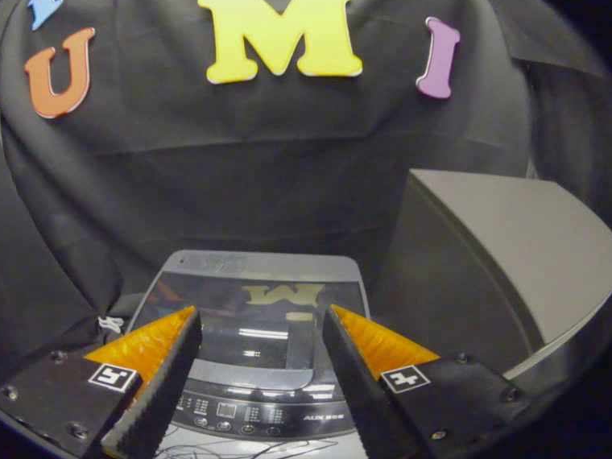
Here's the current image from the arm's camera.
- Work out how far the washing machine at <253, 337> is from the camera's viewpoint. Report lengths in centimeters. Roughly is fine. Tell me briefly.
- Around 32 cm.
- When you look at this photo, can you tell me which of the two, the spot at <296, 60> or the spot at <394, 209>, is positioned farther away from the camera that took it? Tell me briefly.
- The spot at <394, 209> is deeper.
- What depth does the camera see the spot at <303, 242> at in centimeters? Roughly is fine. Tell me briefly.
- Around 81 cm.
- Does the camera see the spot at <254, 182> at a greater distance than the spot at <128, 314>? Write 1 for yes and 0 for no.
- 0
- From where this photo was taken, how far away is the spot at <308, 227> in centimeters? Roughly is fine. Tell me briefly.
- Around 78 cm.
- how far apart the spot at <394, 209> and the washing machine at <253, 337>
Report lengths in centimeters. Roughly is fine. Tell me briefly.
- Straight line: 62 cm.
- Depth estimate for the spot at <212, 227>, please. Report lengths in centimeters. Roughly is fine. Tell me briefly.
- Roughly 74 cm from the viewpoint.
